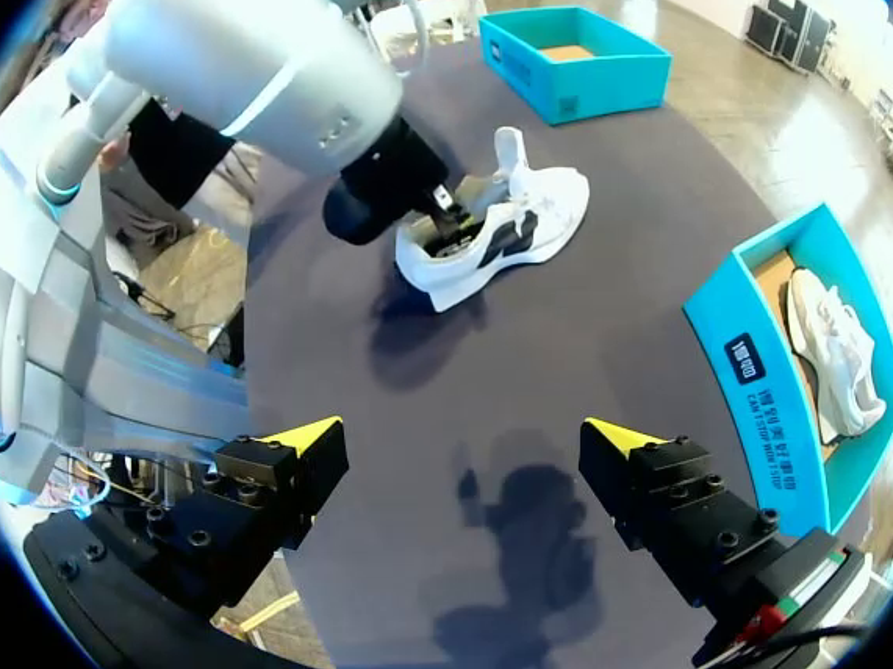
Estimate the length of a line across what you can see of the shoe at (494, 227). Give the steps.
Actual size ~ 13.4 cm
Opposite edges: (457, 190), (529, 263)
Size in pixels = sqrt((529 - 457)**2 + (263 - 190)**2) = 103 px
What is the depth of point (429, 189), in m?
0.255
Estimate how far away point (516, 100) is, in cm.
60.3
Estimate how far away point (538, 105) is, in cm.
54.9
